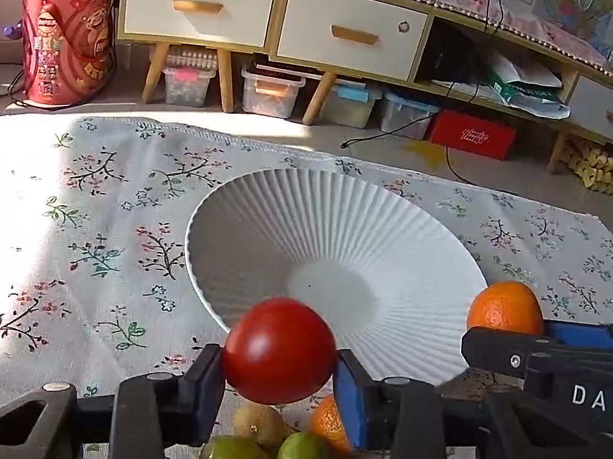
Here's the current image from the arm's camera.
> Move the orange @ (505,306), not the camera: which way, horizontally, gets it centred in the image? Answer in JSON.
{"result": "left"}
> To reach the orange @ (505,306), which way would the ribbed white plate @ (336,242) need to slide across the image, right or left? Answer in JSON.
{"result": "right"}
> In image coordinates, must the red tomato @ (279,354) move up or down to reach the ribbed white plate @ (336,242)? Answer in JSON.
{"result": "up"}
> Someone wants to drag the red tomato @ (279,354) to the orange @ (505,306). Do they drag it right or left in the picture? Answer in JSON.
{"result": "right"}
